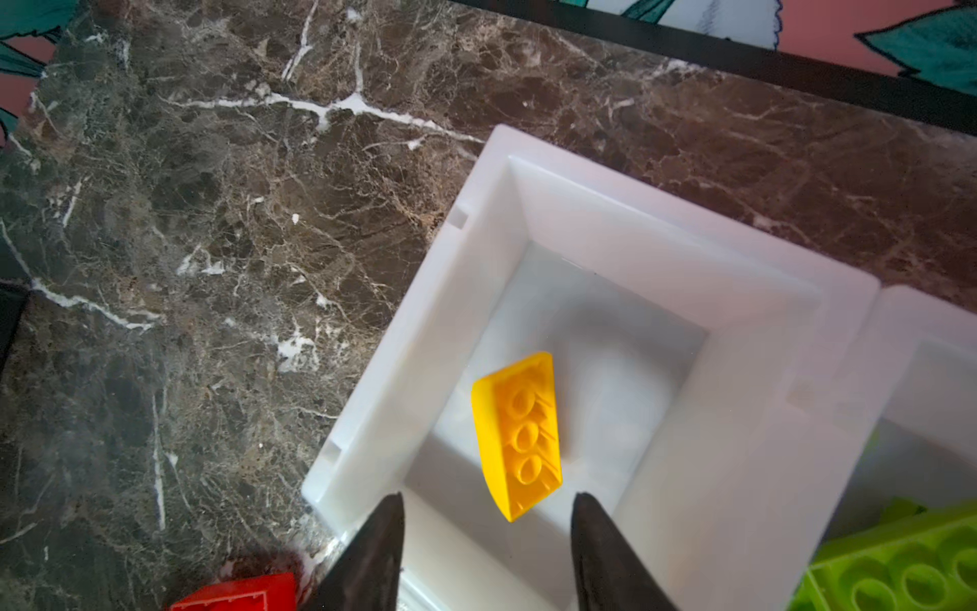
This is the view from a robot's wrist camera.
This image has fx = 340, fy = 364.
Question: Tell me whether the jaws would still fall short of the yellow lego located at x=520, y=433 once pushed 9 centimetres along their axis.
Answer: Nope.

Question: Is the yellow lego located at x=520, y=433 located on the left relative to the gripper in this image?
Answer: Nope.

